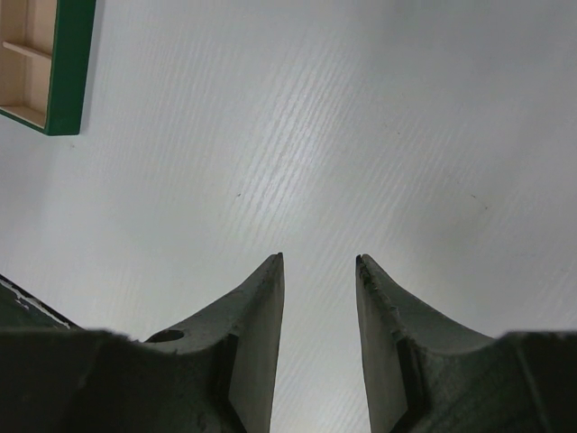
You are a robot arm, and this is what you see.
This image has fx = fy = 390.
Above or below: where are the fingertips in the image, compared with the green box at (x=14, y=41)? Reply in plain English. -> In the image, the fingertips are below the green box at (x=14, y=41).
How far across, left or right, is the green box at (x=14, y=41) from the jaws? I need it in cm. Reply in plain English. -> It comes to 20.1cm to the left.
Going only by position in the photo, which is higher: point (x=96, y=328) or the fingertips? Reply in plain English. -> In the photo, the fingertips appear higher than point (x=96, y=328).
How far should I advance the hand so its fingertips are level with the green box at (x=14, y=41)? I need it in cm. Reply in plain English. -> Around 16.9cm forward.
